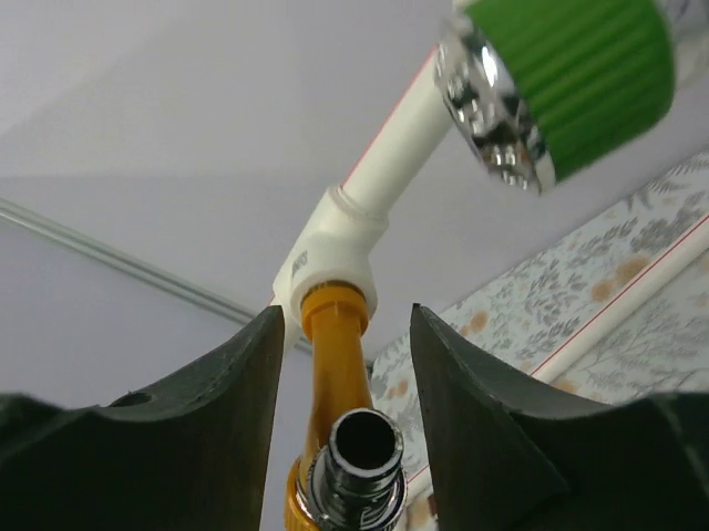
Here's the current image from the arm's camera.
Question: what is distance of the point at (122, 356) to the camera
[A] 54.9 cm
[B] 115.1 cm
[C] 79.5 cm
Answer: C

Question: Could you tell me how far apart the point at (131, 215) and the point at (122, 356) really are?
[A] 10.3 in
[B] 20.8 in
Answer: A

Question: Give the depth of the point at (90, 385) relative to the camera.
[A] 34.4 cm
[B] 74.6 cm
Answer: B

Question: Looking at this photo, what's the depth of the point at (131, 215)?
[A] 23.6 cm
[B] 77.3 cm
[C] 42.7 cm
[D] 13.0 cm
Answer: B

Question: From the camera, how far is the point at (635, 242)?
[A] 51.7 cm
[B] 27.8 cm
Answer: A

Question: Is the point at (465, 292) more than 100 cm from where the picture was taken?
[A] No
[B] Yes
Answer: A

